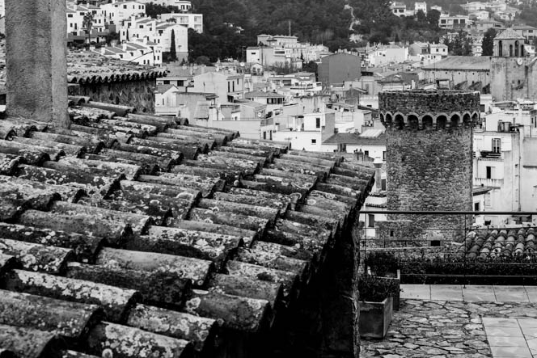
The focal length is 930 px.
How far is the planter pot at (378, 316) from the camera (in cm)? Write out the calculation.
Endpoints: (375, 301), (375, 339)
Physical size ≈ 31.6 cm
Size in pixels = 339 - 301 = 38 px
Distance = focal length · physical size / size in pixels = 930 · 31.6 / 38 = 773.4 cm
